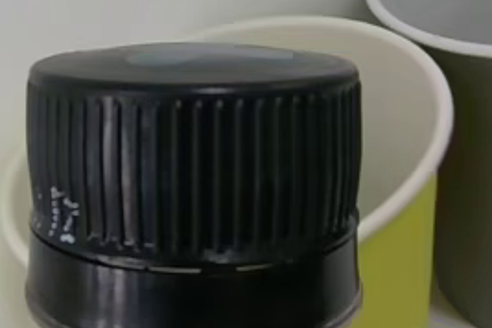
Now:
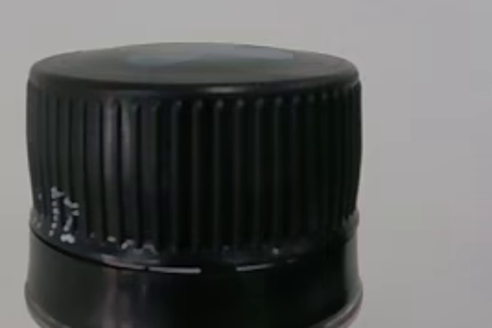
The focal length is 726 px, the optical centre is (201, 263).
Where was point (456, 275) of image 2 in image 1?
out of view
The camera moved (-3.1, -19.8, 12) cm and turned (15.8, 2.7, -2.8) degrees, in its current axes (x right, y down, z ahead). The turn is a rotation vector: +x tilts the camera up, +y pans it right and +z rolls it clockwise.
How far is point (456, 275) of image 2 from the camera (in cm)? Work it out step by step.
Same point in image 1: out of view, so can't triangulate
Depth ≈ 30.7 cm
